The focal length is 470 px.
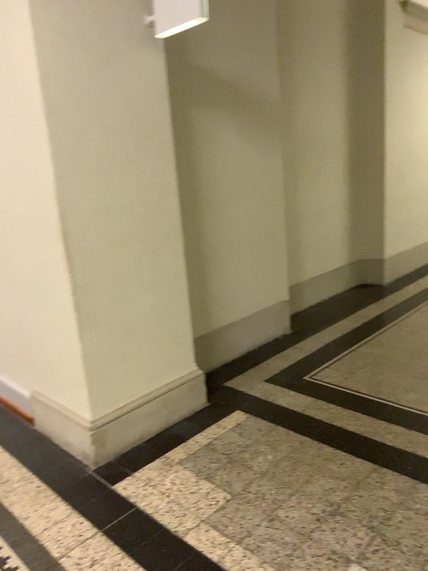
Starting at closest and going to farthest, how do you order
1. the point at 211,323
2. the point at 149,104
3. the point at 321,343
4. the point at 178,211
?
the point at 149,104, the point at 178,211, the point at 211,323, the point at 321,343

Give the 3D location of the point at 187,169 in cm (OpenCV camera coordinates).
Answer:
(-19, -78, 325)

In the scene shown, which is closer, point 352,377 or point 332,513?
point 332,513

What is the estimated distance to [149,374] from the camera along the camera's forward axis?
278 centimetres

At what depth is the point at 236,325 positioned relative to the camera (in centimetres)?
377

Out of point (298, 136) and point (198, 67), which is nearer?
point (198, 67)

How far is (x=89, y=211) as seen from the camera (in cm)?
237

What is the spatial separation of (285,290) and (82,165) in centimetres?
242

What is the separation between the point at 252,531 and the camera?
198 cm

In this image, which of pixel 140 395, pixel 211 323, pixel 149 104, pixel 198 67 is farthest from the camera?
pixel 211 323

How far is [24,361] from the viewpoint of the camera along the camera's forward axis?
9.78 feet

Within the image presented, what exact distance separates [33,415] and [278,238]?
7.53 ft

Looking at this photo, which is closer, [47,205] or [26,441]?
[47,205]

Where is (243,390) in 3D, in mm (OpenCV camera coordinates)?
(192, 726, 3236)

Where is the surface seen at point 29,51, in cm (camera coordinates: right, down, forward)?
(-82, -103, 210)

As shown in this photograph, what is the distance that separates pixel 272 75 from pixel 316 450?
2818mm

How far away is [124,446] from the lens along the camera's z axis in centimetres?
264

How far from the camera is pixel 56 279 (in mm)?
2398

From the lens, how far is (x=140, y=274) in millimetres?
2643

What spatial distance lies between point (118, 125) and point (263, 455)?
187 cm

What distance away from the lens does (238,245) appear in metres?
3.70

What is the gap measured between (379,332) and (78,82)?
3.10m

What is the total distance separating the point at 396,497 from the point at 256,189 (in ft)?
7.93
